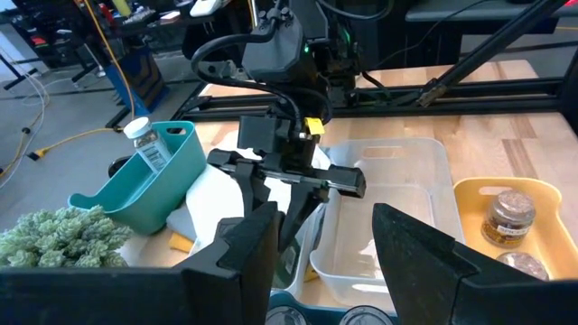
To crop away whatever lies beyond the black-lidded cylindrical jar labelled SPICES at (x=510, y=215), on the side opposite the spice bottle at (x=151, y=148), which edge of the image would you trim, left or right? Right
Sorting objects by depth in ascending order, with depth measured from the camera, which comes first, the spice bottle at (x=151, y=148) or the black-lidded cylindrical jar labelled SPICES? The black-lidded cylindrical jar labelled SPICES
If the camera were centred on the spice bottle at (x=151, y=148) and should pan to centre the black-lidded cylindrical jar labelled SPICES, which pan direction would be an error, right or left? Left
